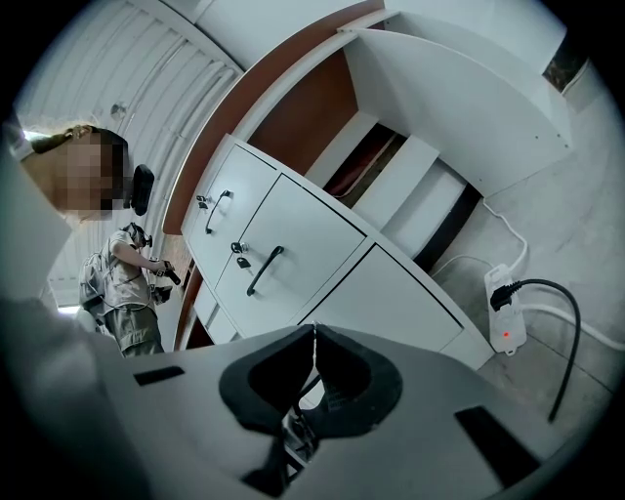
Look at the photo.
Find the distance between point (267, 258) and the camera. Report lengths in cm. 23.9cm
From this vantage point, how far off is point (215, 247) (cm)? 29.5cm
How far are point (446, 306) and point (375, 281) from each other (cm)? 10.0cm
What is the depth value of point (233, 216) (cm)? 27.2cm
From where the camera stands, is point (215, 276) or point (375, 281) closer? point (375, 281)
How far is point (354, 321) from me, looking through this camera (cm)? 18.6cm
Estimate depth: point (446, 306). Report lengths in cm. 14.2cm
